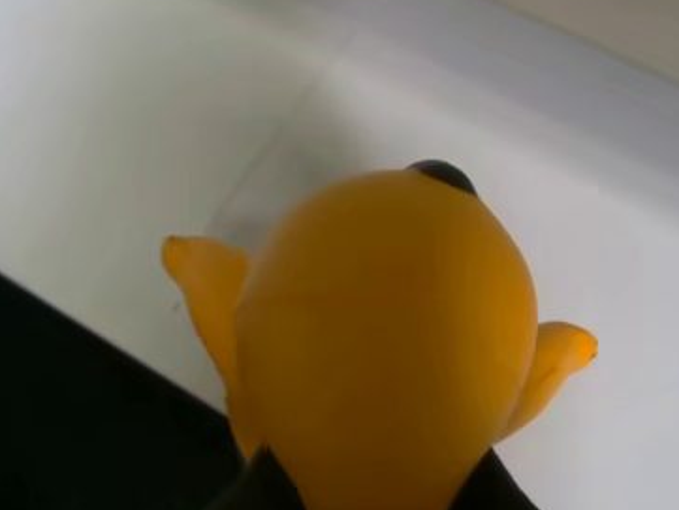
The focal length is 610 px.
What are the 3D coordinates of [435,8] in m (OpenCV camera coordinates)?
(0.041, -0.105, 0.254)

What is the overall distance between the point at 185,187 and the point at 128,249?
0.029 m

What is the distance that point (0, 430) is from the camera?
7.23 inches

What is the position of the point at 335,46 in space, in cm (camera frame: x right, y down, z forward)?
(-0.1, -8.5, 24.4)

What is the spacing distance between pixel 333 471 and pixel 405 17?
0.717 feet

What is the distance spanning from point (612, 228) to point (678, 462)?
7.8cm

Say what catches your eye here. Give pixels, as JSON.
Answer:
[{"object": "orange toy", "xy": [386, 337]}]

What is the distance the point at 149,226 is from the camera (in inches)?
8.21

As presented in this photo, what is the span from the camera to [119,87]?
0.756 feet

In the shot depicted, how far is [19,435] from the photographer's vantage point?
0.602ft

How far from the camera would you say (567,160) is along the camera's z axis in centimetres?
22.6

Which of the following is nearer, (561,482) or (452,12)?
(561,482)

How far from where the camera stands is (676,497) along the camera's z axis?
181 mm

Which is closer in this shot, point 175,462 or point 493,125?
point 175,462

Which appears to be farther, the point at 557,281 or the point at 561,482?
the point at 557,281

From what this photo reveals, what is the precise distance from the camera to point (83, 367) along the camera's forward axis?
19.1 centimetres

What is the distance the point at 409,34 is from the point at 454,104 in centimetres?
3.8

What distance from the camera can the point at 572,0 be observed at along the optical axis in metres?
0.238
